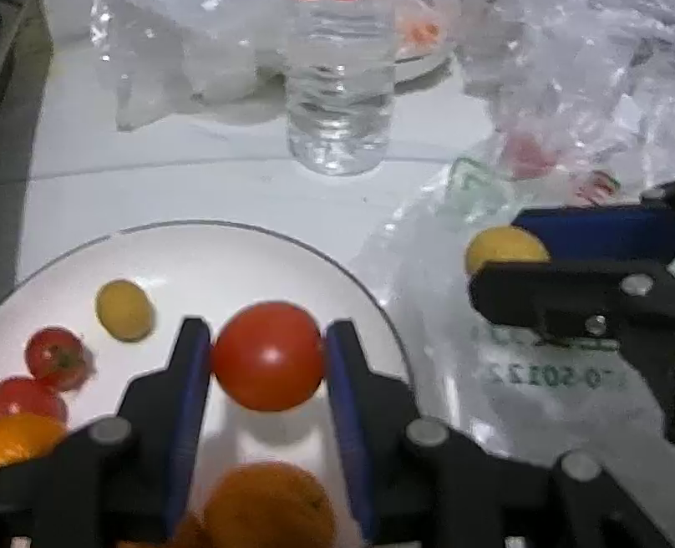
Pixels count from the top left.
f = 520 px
> Compute the depth of the surface at (223,459) in camera coordinates. I need it in centimetres. Return JSON.
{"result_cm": 17.7}
> Point to a small yellow fruit. Return JSON.
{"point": [124, 310]}
> How far from the surface at (615,361) is the surface at (53,195) (centimetres)? Return JSON.
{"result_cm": 33.4}
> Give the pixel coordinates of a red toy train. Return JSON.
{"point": null}
> Find a red tomato. Give the pixel, then the depth in centimetres. Return JSON.
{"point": [268, 356], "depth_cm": 11.3}
